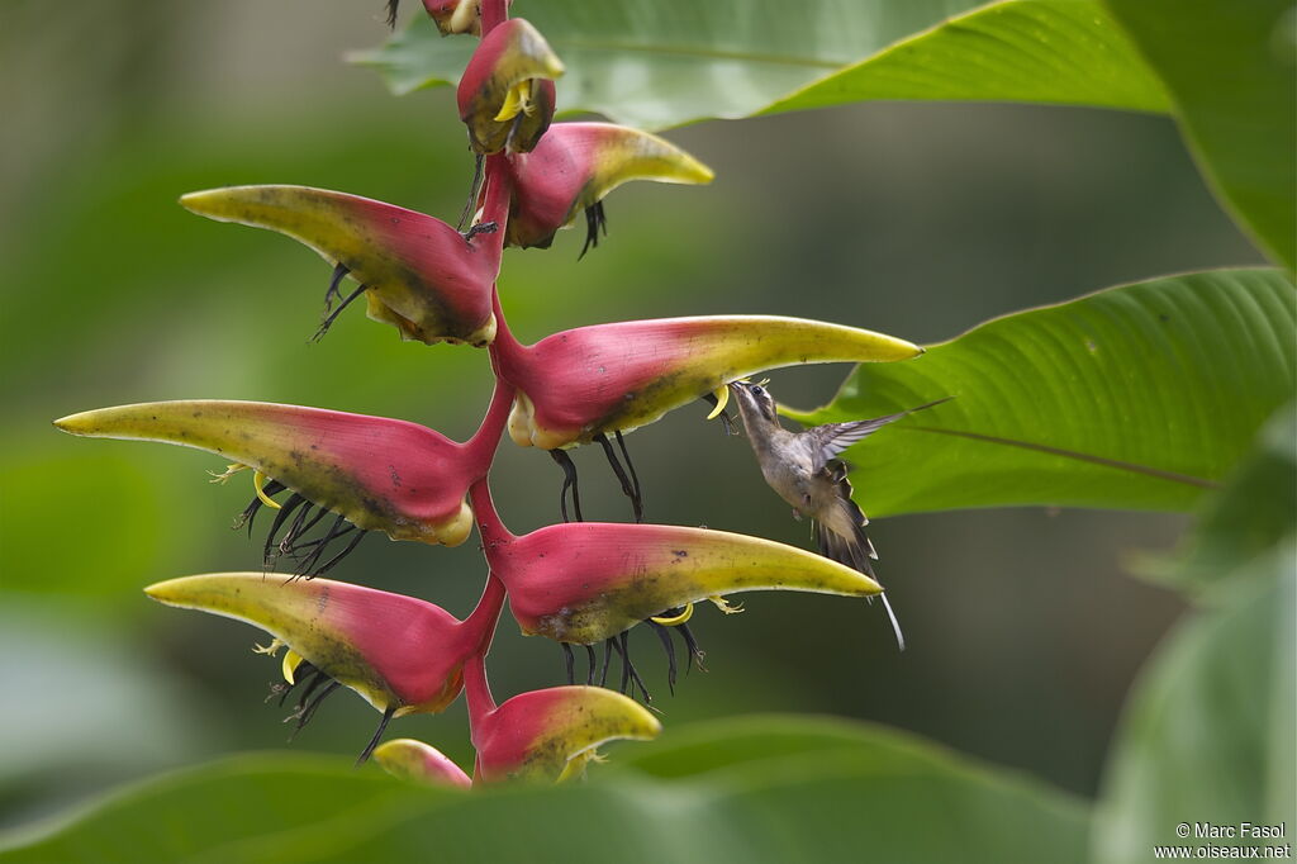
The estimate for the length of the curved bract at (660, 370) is 138mm.
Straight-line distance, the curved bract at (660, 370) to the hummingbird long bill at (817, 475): 168mm.
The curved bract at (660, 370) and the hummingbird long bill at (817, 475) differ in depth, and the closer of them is the curved bract.
